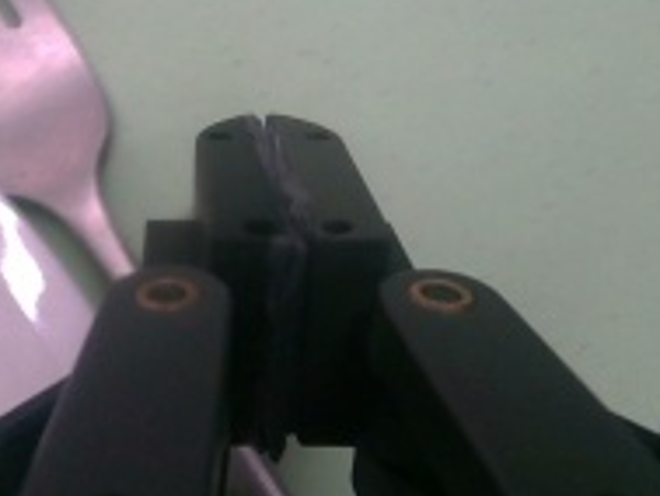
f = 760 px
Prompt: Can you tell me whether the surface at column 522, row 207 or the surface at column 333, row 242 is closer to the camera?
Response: surface at column 333, row 242

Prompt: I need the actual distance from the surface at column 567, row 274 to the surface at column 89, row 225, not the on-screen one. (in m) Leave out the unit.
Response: 0.072

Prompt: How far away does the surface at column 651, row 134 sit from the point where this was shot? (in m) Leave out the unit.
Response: 0.128

